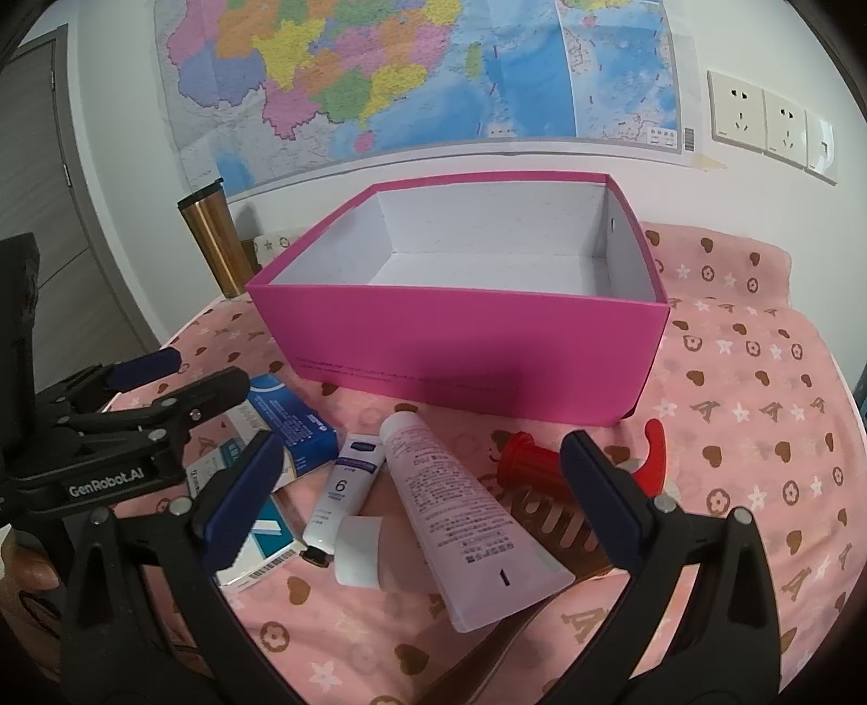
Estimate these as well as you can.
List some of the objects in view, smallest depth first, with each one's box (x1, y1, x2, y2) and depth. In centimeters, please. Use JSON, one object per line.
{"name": "pink squeeze tube", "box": [380, 412, 574, 633], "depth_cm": 10.3}
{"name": "red plastic hook", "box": [632, 419, 667, 497], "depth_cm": 12.7}
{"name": "white plastic cap", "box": [334, 516, 383, 589], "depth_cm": 13.9}
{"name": "pink box", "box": [248, 171, 669, 425], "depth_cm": 15.4}
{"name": "teal white box", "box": [186, 438, 304, 592], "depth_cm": 16.0}
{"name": "white plastic cap", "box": [379, 411, 426, 442], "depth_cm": 20.6}
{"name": "teal white box", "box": [227, 374, 339, 490], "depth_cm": 20.6}
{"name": "small white tube", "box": [301, 434, 385, 567], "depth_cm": 21.2}
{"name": "gold tumbler", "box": [178, 178, 254, 298], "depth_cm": 41.3}

